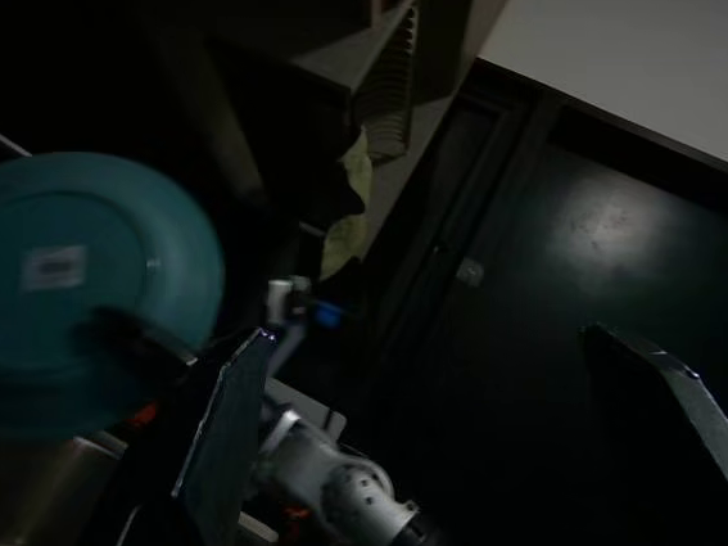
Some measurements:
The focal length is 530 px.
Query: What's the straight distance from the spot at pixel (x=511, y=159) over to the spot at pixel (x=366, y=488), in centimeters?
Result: Estimated: 78.9 centimeters.
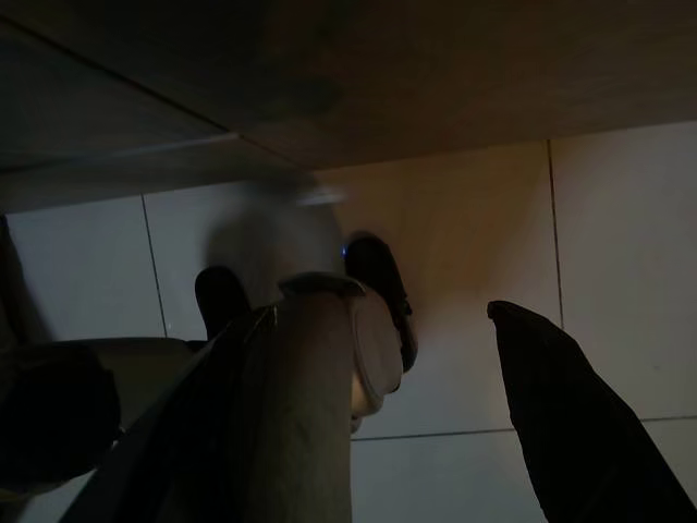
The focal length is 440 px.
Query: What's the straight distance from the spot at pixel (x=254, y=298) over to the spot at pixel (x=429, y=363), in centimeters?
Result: Estimated: 26.8 centimeters.
